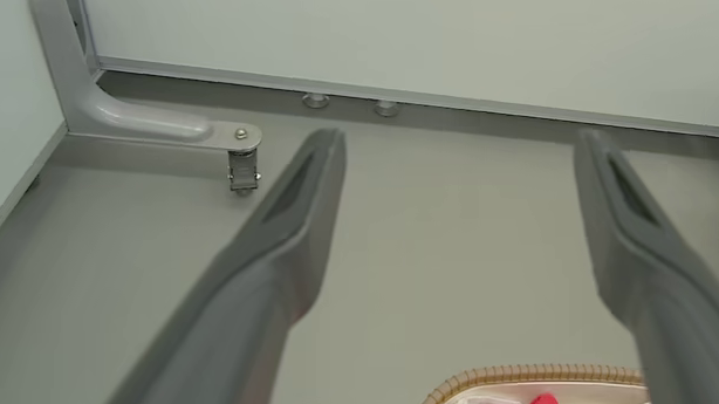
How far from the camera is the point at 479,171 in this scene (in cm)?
84.5

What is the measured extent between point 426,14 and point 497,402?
0.504 metres

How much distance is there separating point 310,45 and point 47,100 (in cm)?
32.0

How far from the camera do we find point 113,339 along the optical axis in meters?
0.629

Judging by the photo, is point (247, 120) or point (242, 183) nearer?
point (242, 183)

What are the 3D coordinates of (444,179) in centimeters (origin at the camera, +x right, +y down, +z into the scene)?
(12.7, -3.4, 82.9)

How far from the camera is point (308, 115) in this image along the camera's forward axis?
0.908 metres

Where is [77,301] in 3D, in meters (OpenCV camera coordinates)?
(-0.298, 0.105, 0.659)

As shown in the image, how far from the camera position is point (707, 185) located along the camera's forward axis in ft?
2.754

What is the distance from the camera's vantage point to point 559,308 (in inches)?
26.61

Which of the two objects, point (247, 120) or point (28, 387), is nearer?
point (28, 387)

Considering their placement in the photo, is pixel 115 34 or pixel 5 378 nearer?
pixel 5 378

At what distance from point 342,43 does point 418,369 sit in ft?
1.443

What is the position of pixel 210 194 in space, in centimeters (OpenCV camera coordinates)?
(-19.1, -1.1, 77.9)

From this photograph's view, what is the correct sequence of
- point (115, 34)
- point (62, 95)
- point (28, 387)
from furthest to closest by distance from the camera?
1. point (115, 34)
2. point (62, 95)
3. point (28, 387)

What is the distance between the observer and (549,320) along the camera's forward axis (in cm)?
66.6

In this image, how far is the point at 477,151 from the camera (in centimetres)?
88.2

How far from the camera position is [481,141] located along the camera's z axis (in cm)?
90.0

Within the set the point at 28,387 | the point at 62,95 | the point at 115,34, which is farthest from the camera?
the point at 115,34

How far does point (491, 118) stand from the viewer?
37.06 inches

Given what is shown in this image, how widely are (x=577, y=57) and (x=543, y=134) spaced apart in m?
0.182

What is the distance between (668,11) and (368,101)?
481mm

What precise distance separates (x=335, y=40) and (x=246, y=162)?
0.671 feet
